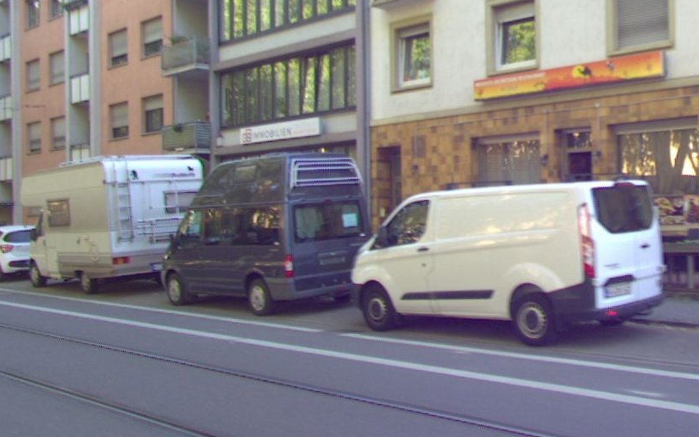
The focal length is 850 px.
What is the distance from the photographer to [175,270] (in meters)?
17.7

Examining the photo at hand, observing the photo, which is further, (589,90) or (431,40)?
(431,40)

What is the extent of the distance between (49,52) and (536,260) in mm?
35888

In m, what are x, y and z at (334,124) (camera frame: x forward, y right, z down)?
(25.42, -0.37, -2.69)

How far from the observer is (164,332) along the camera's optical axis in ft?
40.8

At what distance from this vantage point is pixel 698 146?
52.2 ft

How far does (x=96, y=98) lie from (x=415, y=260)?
28.6m

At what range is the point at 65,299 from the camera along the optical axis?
18.9 metres

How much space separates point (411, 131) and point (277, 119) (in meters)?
6.25

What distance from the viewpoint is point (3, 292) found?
2163 cm

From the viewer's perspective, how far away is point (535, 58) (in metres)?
19.3

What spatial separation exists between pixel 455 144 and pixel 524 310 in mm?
11258

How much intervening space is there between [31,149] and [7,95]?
4.29 metres

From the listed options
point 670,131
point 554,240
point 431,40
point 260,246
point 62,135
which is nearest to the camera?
point 554,240

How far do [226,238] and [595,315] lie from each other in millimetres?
7792

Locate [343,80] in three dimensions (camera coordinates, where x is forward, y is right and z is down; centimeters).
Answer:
(2506, -10, -390)

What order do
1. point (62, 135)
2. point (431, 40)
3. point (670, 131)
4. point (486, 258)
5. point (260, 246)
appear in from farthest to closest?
point (62, 135)
point (431, 40)
point (670, 131)
point (260, 246)
point (486, 258)

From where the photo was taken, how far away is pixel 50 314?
1535cm

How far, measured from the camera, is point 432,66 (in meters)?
25.6

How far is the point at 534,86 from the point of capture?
19.0 metres

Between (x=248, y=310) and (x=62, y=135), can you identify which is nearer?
(x=248, y=310)

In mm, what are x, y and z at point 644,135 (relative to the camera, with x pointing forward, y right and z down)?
(17361, 6290, -1736)

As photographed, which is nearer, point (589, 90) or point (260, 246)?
point (260, 246)
